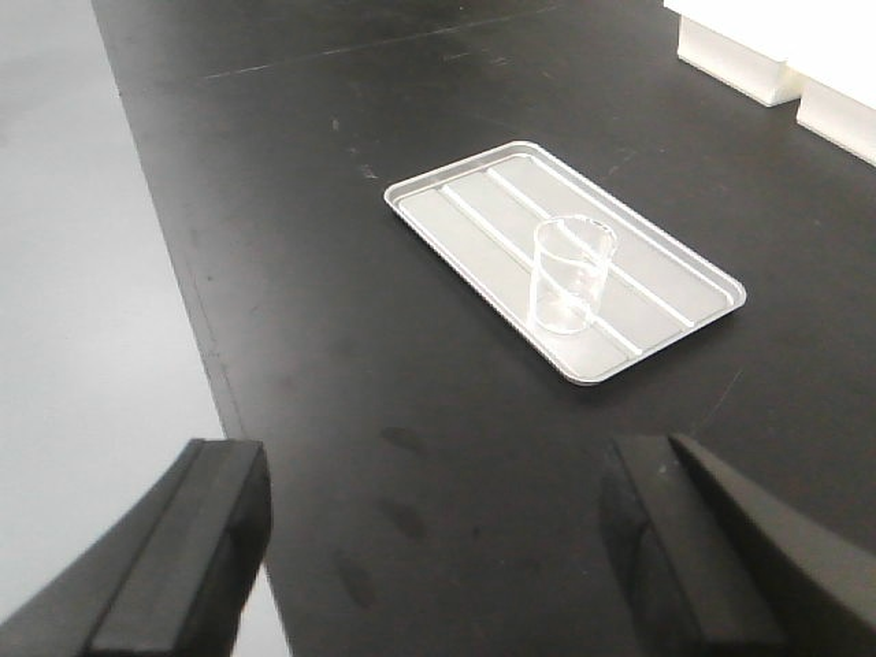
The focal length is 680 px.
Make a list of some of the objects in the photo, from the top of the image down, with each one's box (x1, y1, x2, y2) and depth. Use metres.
1. white box: [790, 0, 876, 166], 0.587 m
2. white box: [678, 15, 803, 107], 0.617 m
3. silver metal tray: [385, 142, 746, 385], 0.517 m
4. clear glass cup: [530, 215, 617, 335], 0.420 m

